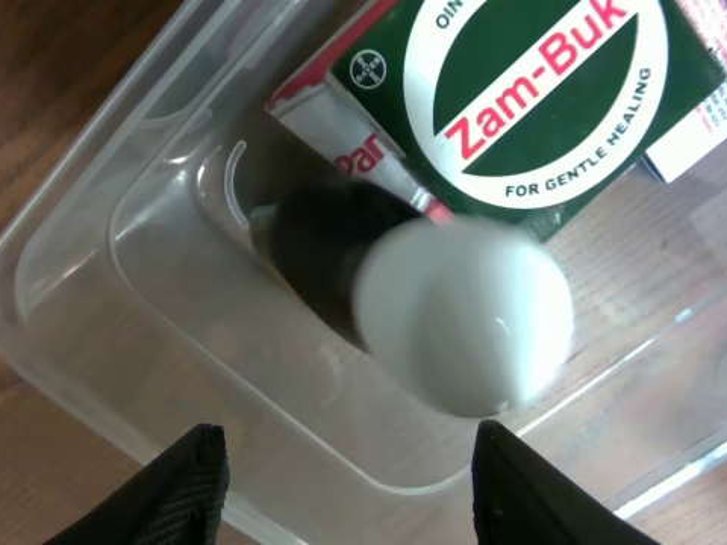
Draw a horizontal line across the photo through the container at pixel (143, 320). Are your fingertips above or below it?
below
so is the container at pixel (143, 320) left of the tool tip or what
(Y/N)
Y
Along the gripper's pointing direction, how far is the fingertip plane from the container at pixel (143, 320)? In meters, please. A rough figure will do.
0.10
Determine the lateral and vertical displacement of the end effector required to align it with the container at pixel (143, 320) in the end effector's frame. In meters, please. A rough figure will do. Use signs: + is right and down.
-0.08, 0.03
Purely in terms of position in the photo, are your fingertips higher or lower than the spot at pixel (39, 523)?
higher
